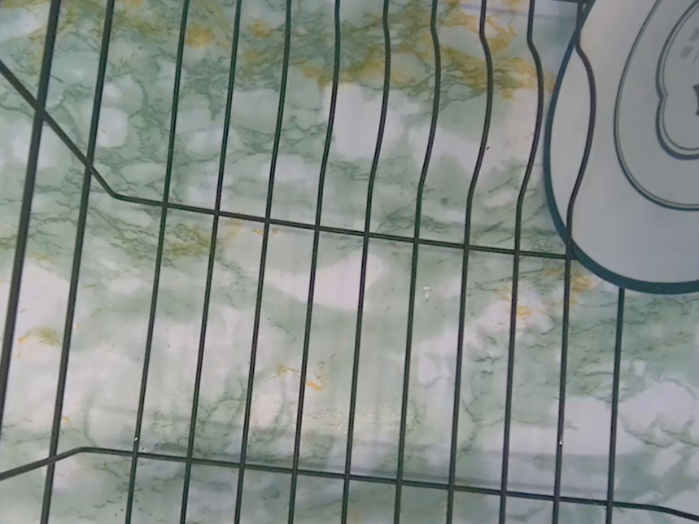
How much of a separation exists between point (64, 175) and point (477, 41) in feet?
0.791

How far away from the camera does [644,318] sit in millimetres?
342

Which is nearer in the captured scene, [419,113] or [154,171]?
[154,171]

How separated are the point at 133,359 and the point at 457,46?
24.4 cm

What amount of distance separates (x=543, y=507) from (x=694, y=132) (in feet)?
0.588

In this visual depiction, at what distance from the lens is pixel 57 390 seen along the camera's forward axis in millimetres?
254

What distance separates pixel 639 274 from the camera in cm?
26.8

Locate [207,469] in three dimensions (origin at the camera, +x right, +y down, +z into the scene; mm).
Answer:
(-73, 100, 265)

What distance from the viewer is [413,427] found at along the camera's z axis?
0.968 feet

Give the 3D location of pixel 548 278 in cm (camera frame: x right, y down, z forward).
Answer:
(10.5, 1.2, 33.2)

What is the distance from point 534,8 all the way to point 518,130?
0.220 feet

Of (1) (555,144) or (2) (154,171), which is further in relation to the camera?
(1) (555,144)

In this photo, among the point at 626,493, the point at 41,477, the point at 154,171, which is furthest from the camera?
the point at 626,493

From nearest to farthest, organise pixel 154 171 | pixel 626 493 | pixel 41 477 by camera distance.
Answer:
pixel 41 477
pixel 154 171
pixel 626 493

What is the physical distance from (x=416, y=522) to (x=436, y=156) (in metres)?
0.186

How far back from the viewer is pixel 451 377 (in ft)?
1.003

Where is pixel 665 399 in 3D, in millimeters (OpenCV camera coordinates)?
(169, 75, 336)

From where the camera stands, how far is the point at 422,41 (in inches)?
13.46

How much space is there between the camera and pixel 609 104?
1.029 feet

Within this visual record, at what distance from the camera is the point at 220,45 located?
31.5cm

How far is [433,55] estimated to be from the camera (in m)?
0.342

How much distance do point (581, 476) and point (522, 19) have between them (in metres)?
0.242
